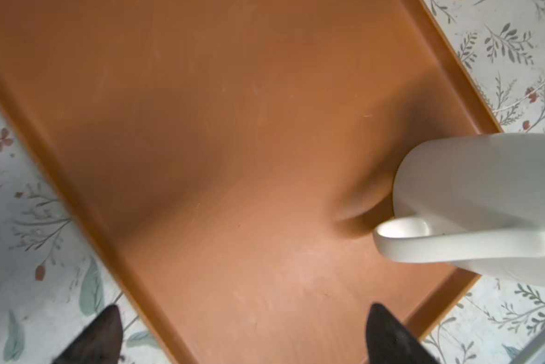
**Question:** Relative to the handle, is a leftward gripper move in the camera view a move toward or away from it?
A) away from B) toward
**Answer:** A) away from

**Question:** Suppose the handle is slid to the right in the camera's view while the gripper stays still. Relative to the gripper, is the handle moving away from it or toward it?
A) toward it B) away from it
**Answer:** B) away from it

